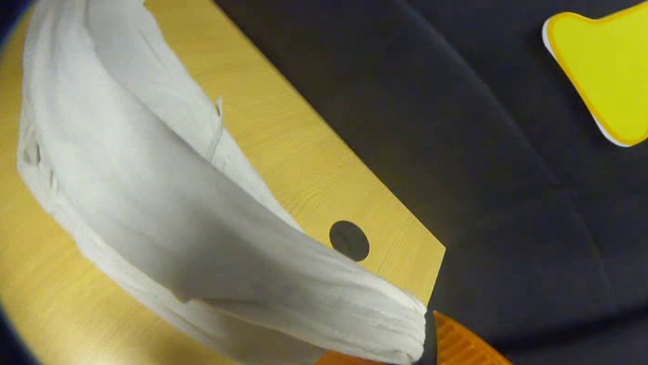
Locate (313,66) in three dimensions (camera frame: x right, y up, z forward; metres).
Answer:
(-0.022, 0.175, 0.374)

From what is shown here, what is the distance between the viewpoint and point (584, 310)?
317mm

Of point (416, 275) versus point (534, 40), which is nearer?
point (534, 40)

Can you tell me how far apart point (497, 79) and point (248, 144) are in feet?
0.911

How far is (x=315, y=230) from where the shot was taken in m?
0.315

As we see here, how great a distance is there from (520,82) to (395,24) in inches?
5.92

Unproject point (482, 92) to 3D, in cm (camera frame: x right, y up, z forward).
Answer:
(15.8, 10.8, 25.9)

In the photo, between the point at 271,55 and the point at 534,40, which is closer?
the point at 534,40

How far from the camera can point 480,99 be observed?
26.6 cm

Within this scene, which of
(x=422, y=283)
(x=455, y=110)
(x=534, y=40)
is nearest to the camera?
(x=534, y=40)

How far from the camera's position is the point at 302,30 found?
34.8cm

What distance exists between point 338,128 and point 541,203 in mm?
298

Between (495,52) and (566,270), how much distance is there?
0.367 m

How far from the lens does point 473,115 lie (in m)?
0.282

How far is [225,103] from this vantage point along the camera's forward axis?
1.112 ft

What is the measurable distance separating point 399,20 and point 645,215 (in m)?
0.400

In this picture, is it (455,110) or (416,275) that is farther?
(416,275)

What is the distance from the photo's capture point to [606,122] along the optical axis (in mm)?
182

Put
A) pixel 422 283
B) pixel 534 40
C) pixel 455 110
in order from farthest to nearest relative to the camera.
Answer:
pixel 422 283 → pixel 455 110 → pixel 534 40

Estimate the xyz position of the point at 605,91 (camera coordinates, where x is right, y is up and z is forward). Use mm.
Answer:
(250, 103, 167)

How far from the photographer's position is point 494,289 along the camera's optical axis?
1.353 feet

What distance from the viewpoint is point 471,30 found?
0.226 metres

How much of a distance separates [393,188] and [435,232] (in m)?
0.106
